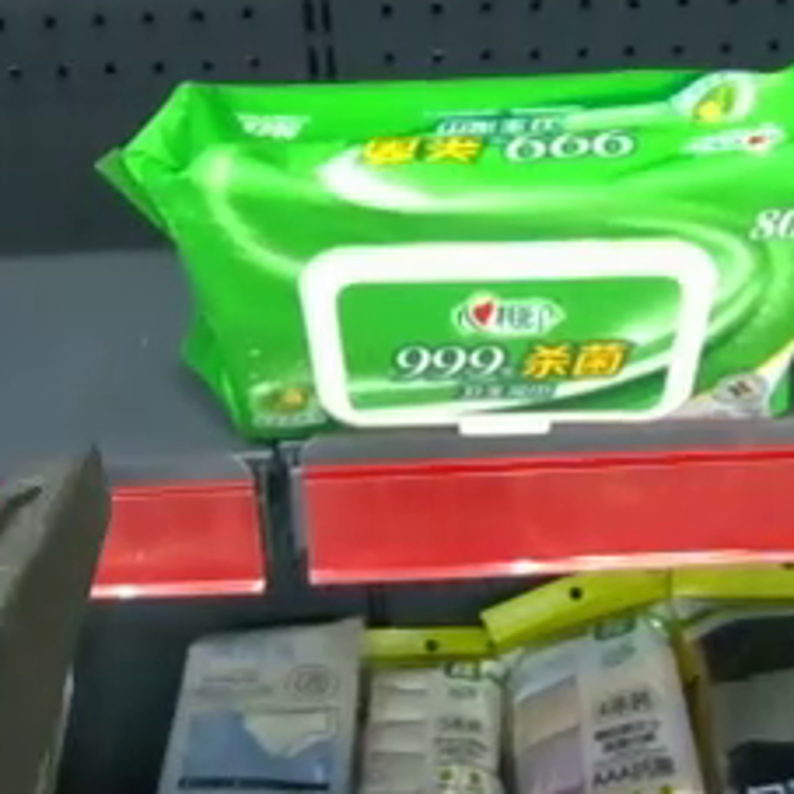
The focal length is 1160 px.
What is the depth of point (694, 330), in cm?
33.3
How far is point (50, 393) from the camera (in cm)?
41.0
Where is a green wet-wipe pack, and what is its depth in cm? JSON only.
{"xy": [505, 257], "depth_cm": 31.0}
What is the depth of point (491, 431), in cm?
36.5
